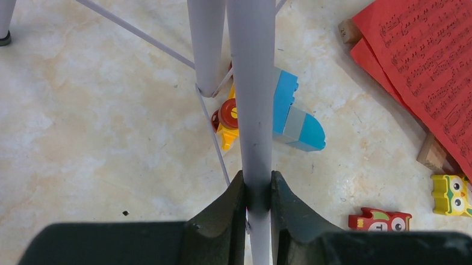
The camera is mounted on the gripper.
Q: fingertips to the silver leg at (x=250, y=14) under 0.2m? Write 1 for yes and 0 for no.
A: 1
